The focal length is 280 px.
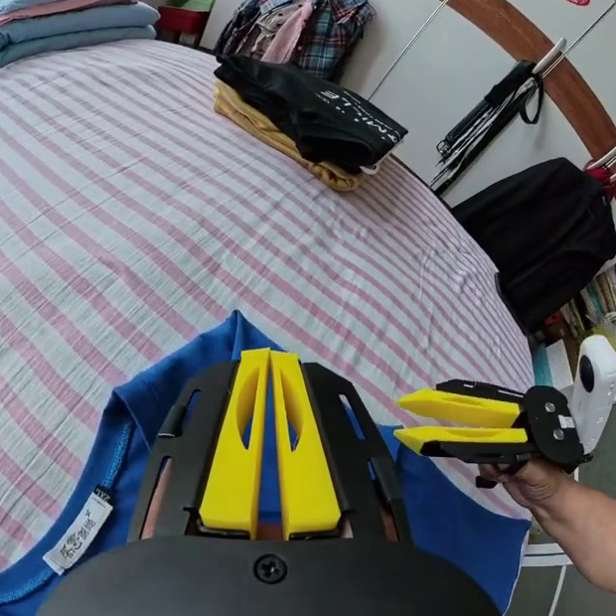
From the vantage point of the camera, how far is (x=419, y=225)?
638mm

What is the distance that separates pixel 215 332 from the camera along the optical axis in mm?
260

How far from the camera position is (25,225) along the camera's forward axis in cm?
20.4

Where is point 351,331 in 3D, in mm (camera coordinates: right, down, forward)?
(57, 29, 366)

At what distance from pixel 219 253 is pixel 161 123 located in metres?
0.320

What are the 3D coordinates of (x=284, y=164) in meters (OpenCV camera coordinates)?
(-0.035, -0.268, 0.491)

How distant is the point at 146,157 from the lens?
0.345 meters

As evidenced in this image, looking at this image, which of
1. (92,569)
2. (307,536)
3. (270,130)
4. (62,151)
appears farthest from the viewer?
(270,130)

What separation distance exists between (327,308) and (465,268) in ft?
1.609

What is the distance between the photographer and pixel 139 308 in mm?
239

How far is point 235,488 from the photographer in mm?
60

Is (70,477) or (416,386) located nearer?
(70,477)

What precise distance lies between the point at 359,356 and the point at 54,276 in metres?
0.362

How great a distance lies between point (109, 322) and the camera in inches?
8.52

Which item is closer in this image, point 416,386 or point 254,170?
point 416,386

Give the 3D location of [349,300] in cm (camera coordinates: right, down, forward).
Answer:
(5.8, -1.1, 39.3)

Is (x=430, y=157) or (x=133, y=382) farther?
(x=430, y=157)

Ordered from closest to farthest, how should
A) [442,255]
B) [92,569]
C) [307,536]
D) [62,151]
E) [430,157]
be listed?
1. [92,569]
2. [307,536]
3. [62,151]
4. [442,255]
5. [430,157]

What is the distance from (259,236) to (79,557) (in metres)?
0.395

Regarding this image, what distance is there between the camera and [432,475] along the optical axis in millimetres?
317

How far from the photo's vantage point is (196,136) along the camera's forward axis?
0.424 m

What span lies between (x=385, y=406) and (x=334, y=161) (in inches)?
16.55

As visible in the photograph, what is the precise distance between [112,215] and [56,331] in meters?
0.158
